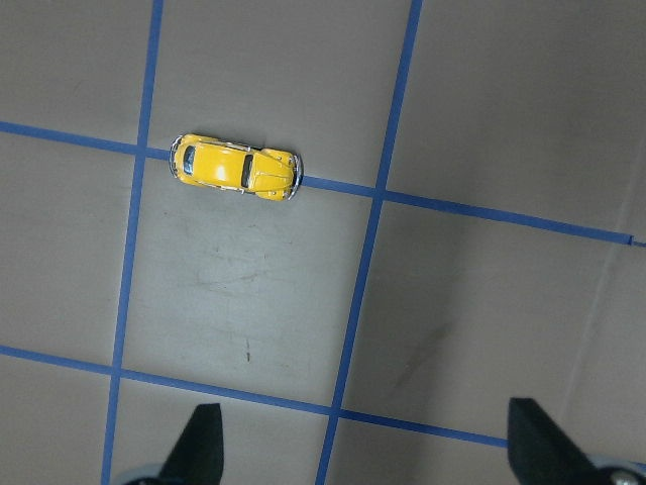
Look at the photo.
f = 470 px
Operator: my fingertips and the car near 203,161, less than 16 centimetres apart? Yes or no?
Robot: no
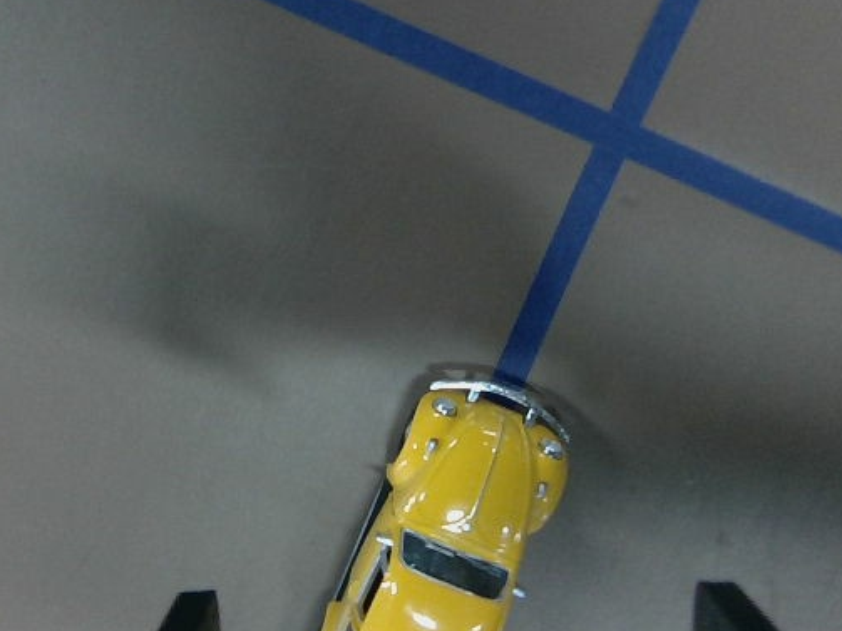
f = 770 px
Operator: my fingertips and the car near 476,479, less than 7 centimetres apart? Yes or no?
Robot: yes
